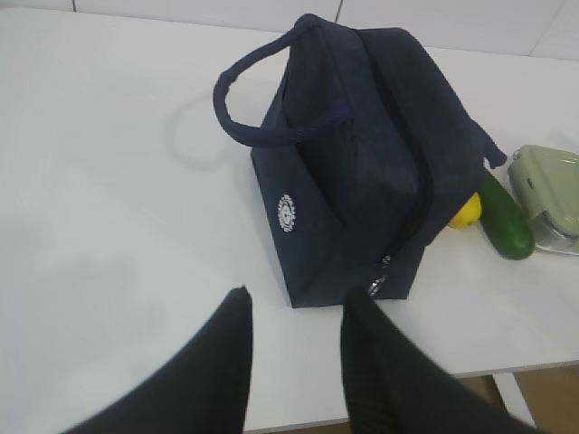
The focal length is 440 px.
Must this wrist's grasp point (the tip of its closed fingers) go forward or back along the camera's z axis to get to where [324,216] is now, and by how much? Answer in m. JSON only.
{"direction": "forward", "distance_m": 0.211}

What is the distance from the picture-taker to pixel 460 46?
0.765 meters

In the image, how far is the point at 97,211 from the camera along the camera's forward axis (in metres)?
0.430

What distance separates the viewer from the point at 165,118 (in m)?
0.528

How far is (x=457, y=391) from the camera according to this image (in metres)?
0.073

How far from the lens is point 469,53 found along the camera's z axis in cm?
76.2

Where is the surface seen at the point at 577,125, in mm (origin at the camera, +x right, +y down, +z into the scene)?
(433, -115, 676)

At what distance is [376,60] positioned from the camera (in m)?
0.366

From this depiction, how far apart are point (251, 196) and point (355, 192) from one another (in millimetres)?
201

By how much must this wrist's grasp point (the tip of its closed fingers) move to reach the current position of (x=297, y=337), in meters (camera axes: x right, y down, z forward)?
(0.004, 0.081, 0.261)

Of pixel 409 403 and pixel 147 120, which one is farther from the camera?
pixel 147 120

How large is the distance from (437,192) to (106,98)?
1.346 ft

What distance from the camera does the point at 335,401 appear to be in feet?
1.157

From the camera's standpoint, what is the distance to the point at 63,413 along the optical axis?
1.036 ft

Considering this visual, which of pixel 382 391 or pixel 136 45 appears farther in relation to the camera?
pixel 136 45

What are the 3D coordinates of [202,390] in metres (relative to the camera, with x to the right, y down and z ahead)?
(-0.014, 0.030, 0.072)

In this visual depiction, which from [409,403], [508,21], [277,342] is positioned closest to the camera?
[409,403]

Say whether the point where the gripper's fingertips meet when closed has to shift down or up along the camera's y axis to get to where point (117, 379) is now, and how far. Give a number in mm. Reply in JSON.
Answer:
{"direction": "down", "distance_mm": 98}

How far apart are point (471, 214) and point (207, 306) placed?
0.296 m

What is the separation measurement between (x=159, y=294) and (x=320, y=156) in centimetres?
18.6

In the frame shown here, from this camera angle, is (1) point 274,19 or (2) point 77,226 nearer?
(2) point 77,226

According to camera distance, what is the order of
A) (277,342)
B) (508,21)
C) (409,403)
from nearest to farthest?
(409,403) → (277,342) → (508,21)

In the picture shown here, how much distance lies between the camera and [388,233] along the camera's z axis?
0.317m

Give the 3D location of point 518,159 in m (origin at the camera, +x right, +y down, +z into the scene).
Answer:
(0.277, -0.051, 0.542)

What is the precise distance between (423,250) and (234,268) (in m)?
0.170

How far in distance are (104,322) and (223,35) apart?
46.0cm

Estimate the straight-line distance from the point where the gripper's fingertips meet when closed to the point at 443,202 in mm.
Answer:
220
